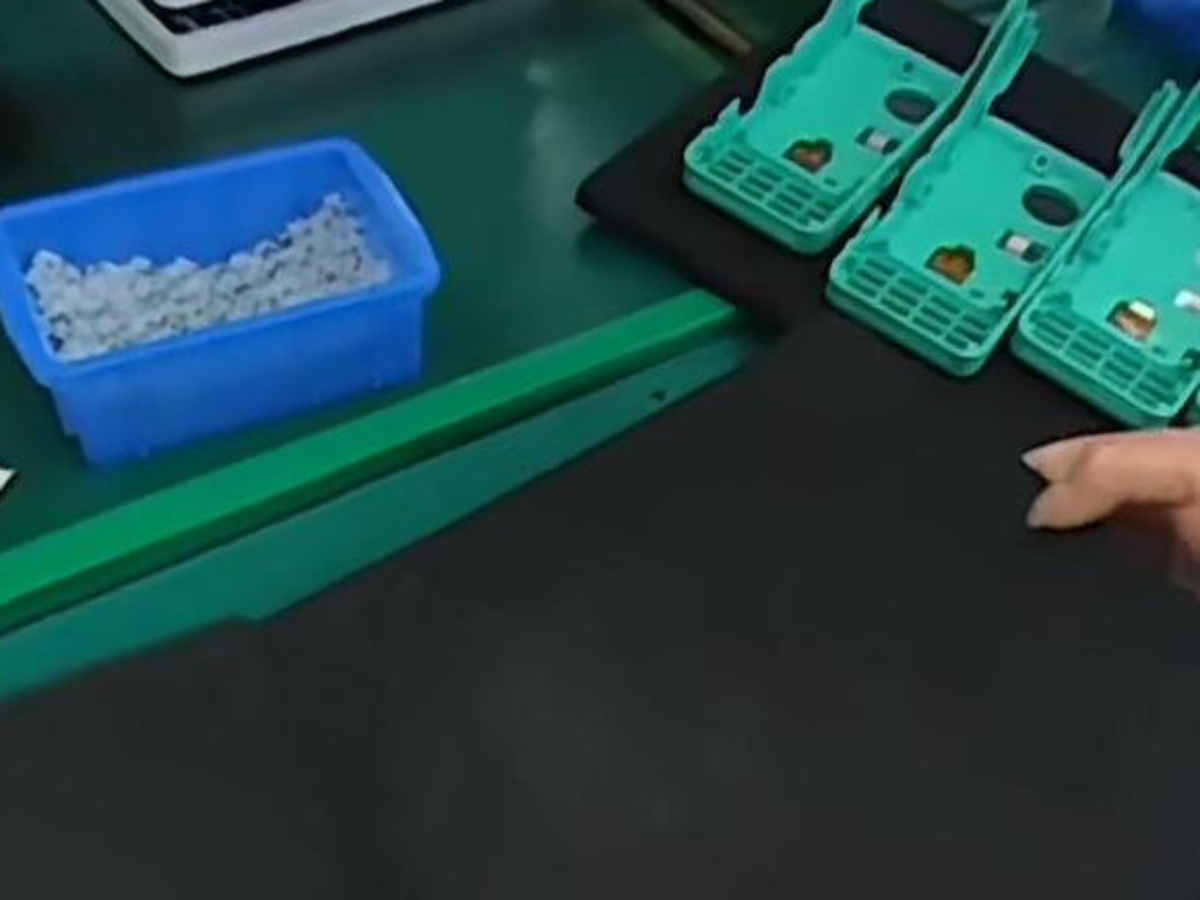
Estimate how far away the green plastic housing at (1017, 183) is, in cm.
59.0
